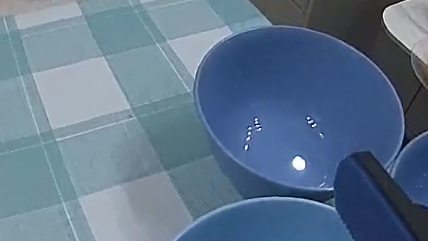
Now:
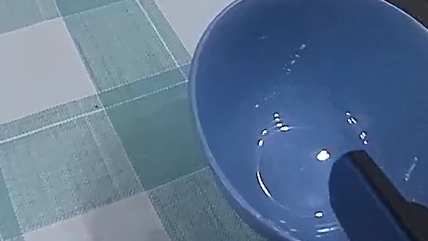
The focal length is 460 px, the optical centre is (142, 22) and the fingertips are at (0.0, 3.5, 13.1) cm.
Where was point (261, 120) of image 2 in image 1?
[246, 123]
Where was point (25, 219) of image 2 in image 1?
[80, 188]
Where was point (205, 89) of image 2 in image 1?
[206, 92]
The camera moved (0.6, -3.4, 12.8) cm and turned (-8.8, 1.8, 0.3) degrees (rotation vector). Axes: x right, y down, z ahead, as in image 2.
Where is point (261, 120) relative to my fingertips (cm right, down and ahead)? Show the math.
In image 1: (246, 123)
Lens distortion: small
Corrected for the turn = (246, 123) rotated by (8.8, -1.8, -0.3) degrees = (229, 50)
Disparity in y = 50 - 120 = -70 px
Pixels from centre = 50 - 22 = 28 px
Depth = (focal length · move down - pixels from centre · move ahead) / disparity = (460 · (-3.4) - 28 · 12.8) / (-70) = (-1564 - 358.4) / (-70) = -1922.4 / (-70) = 27.5 cm
Right of the camera ≈ 7.4 cm
Down from the camera ≈ 6.1 cm
Offset = (right, down, depth) - fingertips = (7.4, 6.1, 27.5) - (0.0, 3.5, 13.1) = (7.4, 2.6, 14.4) cm
Between the fingers? no
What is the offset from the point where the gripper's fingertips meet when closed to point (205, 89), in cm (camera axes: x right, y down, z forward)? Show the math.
In image 1: (206, 92)
Lens distortion: small
Corrected for the turn = (206, 92) rotated by (8.8, -1.8, -0.3) degrees = (191, 20)
Disparity in y = 20 - 89 = -69 px
Pixels from centre = 20 - 22 = -2 px
Depth = (focal length · move down - pixels from centre · move ahead) / disparity = (460 · (-3.4) - (-2) · 12.8) / (-69) = (-1564 - (-25.6)) / (-69) = -1538.4 / (-69) = 22.3 cm
Right of the camera = (x - centre x) · depth / focal length = (205 - 142) · 22.3 / 460 = 3.1 cm
Down from the camera = (y - centre y) · depth / focal length = (89 - 22) · 22.3 / 460 = 3.2 cm
Offset = (right, down, depth) - fingertips = (3.1, 3.2, 22.3) - (0.0, 3.5, 13.1) = (3.1, -0.3, 9.2) cm
Between the fingers? no
